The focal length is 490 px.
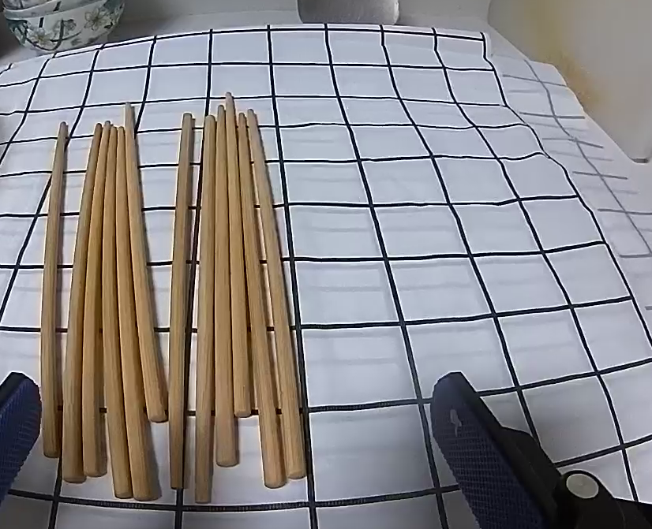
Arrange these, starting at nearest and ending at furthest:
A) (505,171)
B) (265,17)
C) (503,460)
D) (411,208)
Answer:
(503,460), (411,208), (505,171), (265,17)

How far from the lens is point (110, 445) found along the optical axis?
159 millimetres

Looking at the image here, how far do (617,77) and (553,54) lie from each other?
0.289ft

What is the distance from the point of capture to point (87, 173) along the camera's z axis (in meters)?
0.260

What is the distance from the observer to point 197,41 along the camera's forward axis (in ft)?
1.153

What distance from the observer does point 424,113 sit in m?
0.337

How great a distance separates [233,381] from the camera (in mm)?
185

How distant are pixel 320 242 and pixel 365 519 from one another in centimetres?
13.6

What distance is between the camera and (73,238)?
0.230 m

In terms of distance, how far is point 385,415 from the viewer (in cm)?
18.6

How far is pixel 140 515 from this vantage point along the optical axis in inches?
5.75

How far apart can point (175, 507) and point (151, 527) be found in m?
0.011

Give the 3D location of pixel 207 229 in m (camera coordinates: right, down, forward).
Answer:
(-0.059, -0.017, 0.238)

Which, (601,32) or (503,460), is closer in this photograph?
(503,460)

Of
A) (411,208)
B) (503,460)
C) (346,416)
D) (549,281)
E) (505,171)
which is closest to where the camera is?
(503,460)

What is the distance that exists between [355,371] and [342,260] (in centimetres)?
6.1

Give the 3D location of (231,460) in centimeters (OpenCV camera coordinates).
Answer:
(-3.2, 7.2, 16.4)

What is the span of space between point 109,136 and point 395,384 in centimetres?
23.3

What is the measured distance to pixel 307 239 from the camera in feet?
0.803

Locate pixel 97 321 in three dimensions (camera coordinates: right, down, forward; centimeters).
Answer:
(-9.9, 2.5, 19.4)

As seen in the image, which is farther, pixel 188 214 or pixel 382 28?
pixel 382 28

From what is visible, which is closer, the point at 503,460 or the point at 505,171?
the point at 503,460

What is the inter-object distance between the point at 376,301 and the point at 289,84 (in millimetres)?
199
